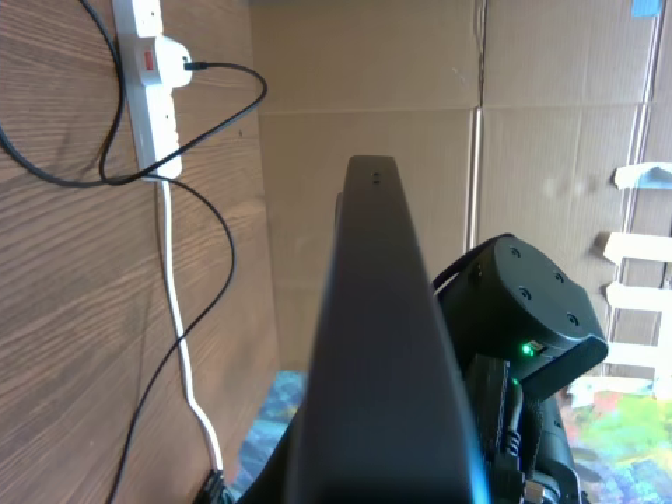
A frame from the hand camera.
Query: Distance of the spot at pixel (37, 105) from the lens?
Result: Approximately 37.4 cm.
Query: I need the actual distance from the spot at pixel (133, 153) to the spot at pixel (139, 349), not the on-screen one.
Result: Approximately 22.0 cm.
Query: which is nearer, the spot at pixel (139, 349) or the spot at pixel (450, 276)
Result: The spot at pixel (450, 276).
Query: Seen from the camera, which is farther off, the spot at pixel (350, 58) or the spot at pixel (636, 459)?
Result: The spot at pixel (636, 459).
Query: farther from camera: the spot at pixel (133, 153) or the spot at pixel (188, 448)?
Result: The spot at pixel (188, 448).
